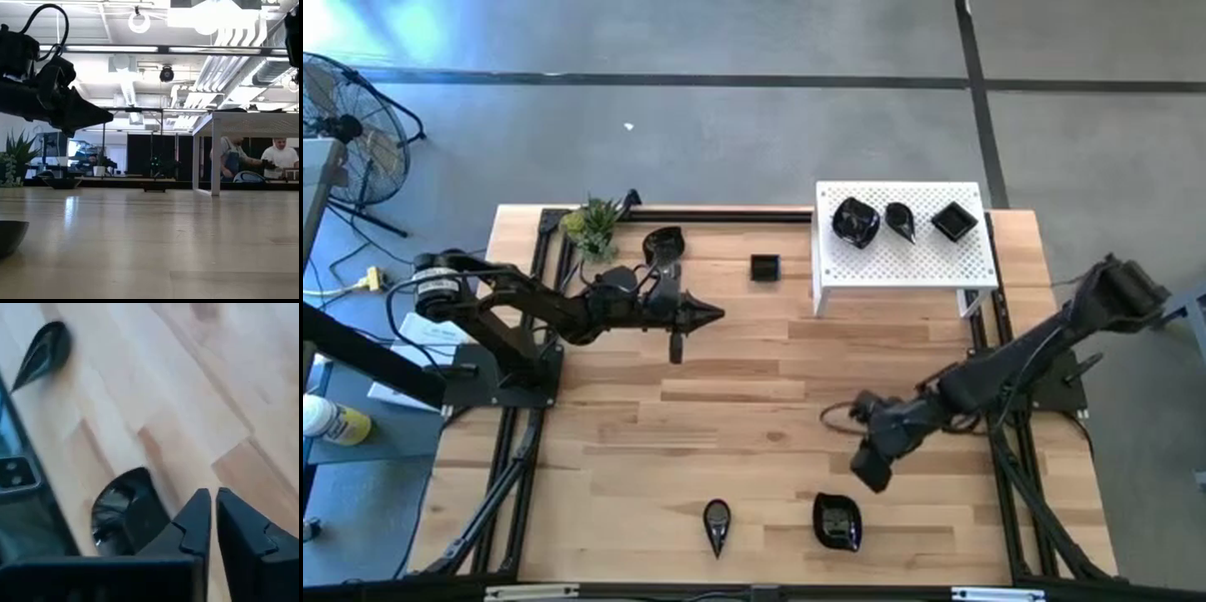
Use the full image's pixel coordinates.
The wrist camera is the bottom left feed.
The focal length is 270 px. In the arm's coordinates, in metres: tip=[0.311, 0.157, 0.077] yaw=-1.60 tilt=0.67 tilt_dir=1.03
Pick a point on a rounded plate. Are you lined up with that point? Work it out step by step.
Rounded plate: at (122, 517)
Where the gripper would land if lowered straight down: (278, 475)
Offset right in the picture ≈ -0.117 m
Offset up in the picture ≈ -0.041 m
Picture right, in the arm's axes = (cos(yaw), sin(yaw)) = (cos(-1.60), sin(-1.60)) = (-0.029, -1.000)
Picture up, in the arm's axes = (-sin(yaw), cos(yaw)) = (1.000, -0.029)
Move = offset right × picture right + offset up × picture up = -0.117 × (-0.029, -1.000) + (-0.041) × (1.000, -0.029) = (-0.038, 0.118) m
Target = tip + move = (0.311, 0.157) + (-0.038, 0.118) = (0.273, 0.275) m
Distance to move = √((-0.038)² + 0.118²) = 0.124 m
Lined up (within 0.02 m)? 0.124 ≥ 0.02, so no
